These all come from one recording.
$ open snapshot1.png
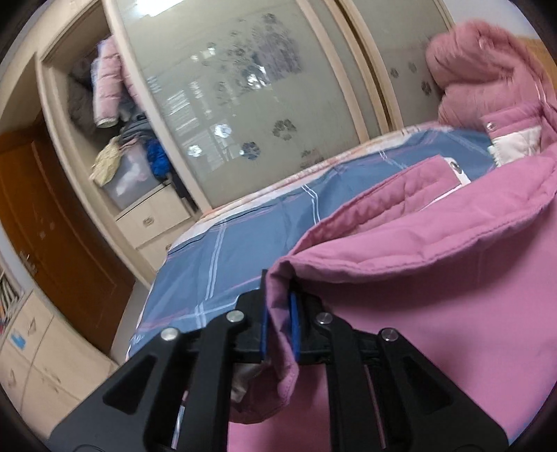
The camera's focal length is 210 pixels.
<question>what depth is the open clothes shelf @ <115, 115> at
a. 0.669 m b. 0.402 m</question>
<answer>a</answer>
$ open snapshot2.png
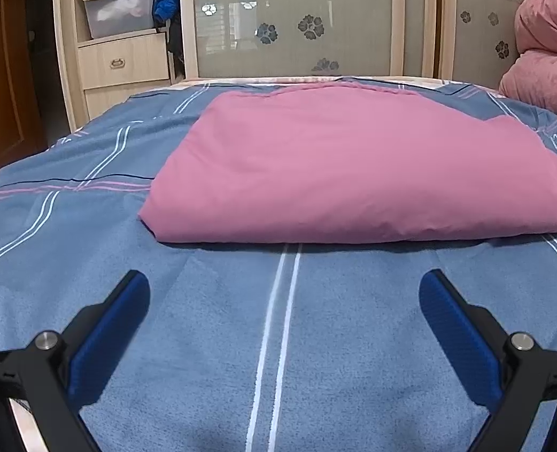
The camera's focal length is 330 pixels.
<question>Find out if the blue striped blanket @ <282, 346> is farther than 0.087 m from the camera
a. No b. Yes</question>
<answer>b</answer>
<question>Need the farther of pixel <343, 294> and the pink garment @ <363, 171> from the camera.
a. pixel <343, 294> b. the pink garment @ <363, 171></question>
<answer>b</answer>
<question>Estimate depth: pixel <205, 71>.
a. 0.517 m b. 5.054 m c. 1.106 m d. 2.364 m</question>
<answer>c</answer>
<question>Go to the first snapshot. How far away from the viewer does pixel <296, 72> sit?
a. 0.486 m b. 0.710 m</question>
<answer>b</answer>
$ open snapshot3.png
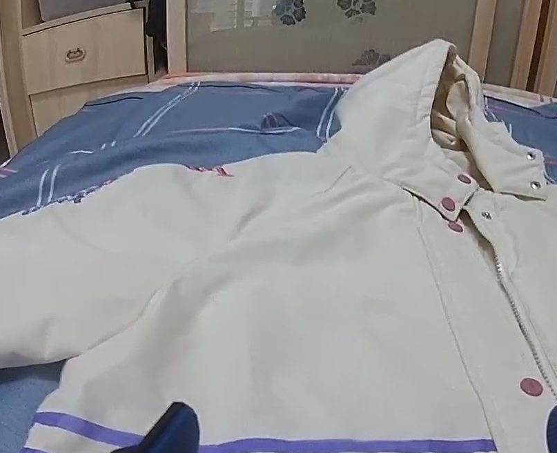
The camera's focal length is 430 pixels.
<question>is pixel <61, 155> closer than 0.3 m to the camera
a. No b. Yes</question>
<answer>a</answer>
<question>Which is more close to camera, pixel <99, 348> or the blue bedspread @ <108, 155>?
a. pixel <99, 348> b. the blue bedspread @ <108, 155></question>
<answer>a</answer>
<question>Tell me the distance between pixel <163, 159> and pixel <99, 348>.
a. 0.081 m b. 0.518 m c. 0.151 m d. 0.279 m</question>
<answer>d</answer>
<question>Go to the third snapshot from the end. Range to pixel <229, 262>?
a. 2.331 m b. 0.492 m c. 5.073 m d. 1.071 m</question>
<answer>b</answer>
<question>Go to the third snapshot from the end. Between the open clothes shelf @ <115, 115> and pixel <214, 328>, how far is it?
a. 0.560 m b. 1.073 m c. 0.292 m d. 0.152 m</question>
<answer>b</answer>
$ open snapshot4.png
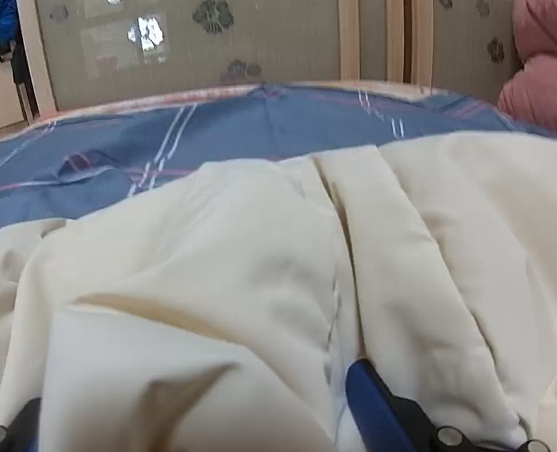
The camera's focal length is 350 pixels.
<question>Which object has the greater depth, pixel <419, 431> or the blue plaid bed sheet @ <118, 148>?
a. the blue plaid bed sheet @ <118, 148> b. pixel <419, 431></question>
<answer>a</answer>
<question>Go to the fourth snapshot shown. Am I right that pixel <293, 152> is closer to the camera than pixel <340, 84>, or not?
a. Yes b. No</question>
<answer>a</answer>
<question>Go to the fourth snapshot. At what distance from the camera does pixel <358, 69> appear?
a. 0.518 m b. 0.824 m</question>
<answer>b</answer>
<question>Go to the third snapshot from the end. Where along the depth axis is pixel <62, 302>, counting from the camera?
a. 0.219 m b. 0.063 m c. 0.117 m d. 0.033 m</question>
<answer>a</answer>
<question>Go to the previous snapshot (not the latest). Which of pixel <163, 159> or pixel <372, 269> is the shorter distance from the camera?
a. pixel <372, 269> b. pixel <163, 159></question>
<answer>a</answer>
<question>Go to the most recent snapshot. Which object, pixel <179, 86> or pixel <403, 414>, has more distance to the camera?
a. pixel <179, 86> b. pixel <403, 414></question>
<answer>a</answer>
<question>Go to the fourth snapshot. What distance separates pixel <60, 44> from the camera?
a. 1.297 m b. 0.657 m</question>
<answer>b</answer>
